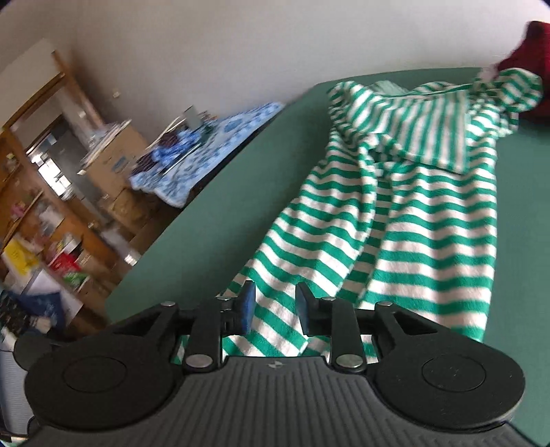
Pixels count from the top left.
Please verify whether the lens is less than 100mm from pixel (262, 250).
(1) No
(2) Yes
(1) No

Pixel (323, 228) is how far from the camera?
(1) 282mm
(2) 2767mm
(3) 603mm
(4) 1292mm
(1) 282mm

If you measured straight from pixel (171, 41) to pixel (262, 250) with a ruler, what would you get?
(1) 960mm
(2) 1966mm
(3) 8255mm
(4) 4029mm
(1) 960mm

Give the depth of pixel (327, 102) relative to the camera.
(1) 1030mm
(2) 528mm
(2) 528mm

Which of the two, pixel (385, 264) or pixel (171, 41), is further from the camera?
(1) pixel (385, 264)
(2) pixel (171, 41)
(2) pixel (171, 41)

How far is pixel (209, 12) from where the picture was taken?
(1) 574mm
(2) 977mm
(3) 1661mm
(1) 574mm

